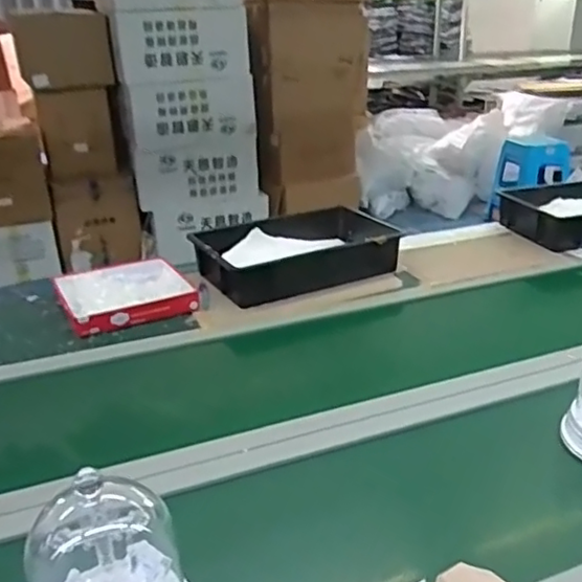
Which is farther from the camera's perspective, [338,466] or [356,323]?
[356,323]

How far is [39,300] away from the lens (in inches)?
55.86

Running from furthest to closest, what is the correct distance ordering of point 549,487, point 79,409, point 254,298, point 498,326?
point 498,326, point 254,298, point 79,409, point 549,487

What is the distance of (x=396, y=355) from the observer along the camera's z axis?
1.495 meters

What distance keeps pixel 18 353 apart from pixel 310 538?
66.4cm

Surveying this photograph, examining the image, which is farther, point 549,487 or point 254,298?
point 254,298

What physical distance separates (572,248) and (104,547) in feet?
4.264

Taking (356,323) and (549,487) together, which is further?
(356,323)

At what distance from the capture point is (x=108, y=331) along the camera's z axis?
1255mm

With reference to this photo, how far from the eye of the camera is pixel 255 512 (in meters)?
0.879

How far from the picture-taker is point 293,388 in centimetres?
141.8

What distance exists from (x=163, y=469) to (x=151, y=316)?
0.488 meters

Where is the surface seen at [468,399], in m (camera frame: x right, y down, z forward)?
(0.264, 0.161, 0.960)

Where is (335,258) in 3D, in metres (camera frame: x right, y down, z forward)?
(0.096, -0.069, 1.400)

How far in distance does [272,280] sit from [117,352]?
0.336 m

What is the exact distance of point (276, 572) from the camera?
880 mm

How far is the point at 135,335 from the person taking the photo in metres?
1.272

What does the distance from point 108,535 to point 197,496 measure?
231 mm

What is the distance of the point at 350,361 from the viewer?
146.7 centimetres

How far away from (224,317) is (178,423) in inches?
8.99

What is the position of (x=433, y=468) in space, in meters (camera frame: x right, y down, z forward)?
(0.204, 0.253, 0.923)

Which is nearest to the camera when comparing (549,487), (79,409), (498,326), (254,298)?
(549,487)

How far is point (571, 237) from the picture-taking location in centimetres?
154.8
